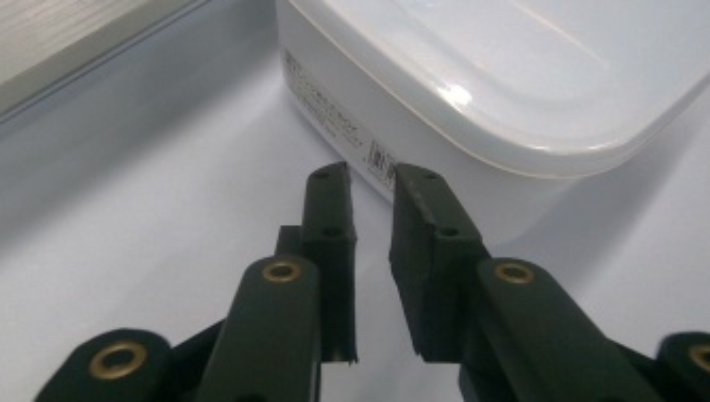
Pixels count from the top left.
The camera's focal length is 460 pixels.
Distance from camera to point (x=213, y=220): does it exceed 90mm? Yes or no?
=> Yes
What distance is point (x=330, y=400) from the camera at? Tell me briefly.
=> I'd say 126mm.
How far is point (x=37, y=371) from me, looking through this camera? Tell me briefly.
=> It's roughly 122mm from the lens.
